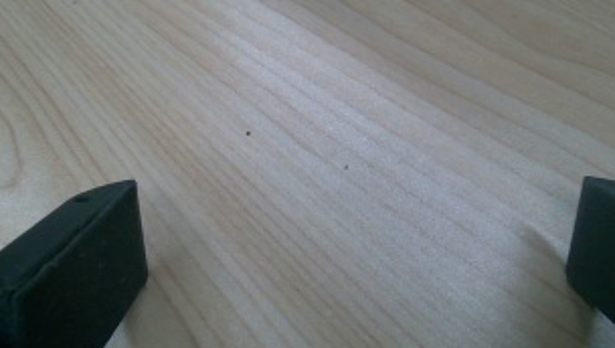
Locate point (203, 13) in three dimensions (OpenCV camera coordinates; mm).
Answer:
(-36, -56, 151)

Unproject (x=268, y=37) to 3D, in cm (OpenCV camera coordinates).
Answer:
(-1.3, -4.6, 14.6)

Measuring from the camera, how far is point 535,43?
0.142 meters

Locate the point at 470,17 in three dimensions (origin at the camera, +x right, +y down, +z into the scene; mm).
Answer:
(56, -54, 148)

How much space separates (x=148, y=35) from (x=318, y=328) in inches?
4.29

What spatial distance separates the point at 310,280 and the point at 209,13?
98 millimetres

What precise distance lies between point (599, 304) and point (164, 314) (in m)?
0.093

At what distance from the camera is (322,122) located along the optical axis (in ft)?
0.428

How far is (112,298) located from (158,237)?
0.038 meters

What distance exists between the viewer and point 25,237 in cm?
6.8

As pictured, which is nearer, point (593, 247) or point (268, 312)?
point (593, 247)

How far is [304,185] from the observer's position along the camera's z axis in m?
0.121

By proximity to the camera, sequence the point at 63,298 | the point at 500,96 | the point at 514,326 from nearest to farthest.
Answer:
the point at 63,298
the point at 514,326
the point at 500,96

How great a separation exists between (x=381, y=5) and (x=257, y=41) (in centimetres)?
4.5

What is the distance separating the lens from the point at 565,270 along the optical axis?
0.109m

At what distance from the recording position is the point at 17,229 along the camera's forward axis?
0.118 m

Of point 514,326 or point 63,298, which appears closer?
point 63,298

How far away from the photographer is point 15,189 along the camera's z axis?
0.403 feet

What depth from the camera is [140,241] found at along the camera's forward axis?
90mm

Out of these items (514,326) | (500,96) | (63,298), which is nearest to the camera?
(63,298)

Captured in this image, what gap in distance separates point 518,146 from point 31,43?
159mm

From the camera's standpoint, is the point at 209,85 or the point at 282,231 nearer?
the point at 282,231

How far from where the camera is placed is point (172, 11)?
152 millimetres
